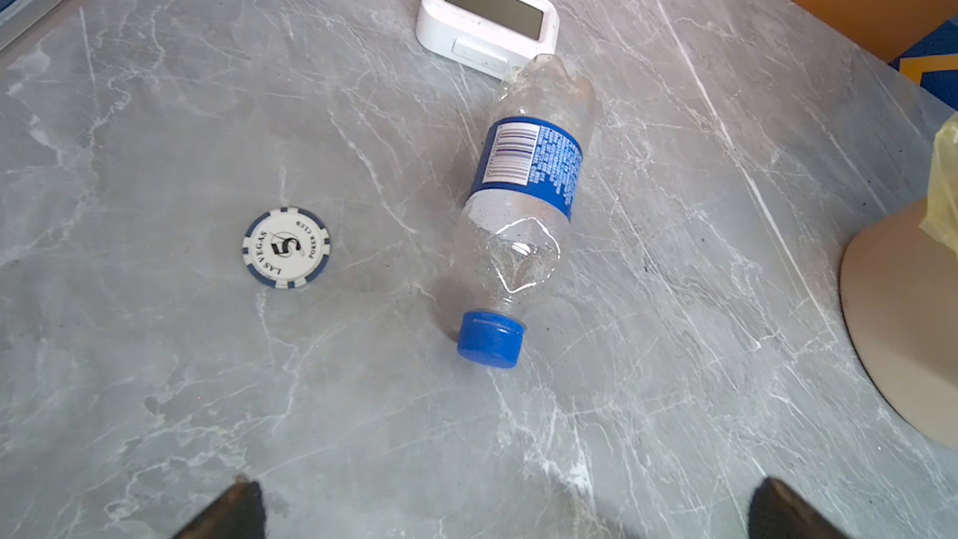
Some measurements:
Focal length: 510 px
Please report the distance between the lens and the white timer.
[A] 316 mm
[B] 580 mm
A
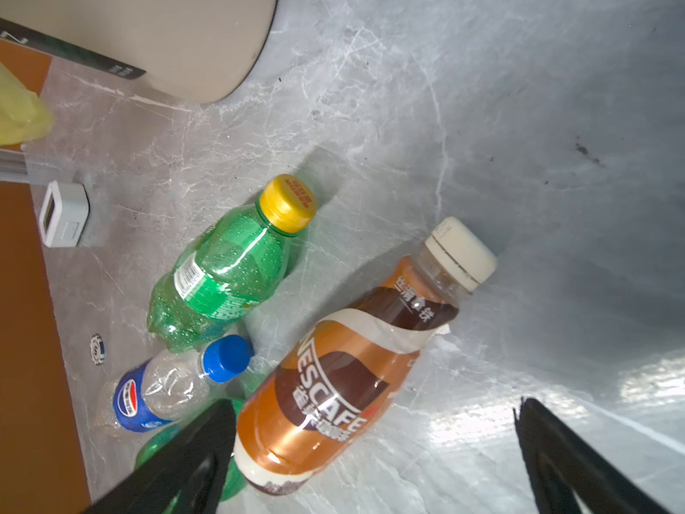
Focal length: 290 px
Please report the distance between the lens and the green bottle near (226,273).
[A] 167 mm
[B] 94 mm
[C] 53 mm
A
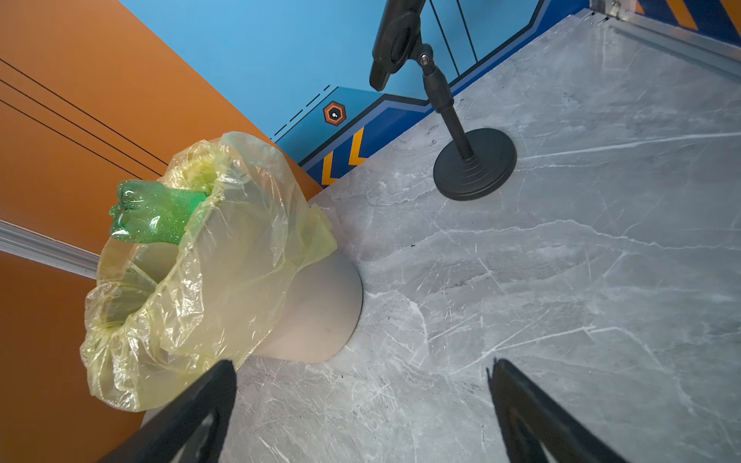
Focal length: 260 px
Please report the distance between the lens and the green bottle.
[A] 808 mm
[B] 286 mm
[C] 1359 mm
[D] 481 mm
B
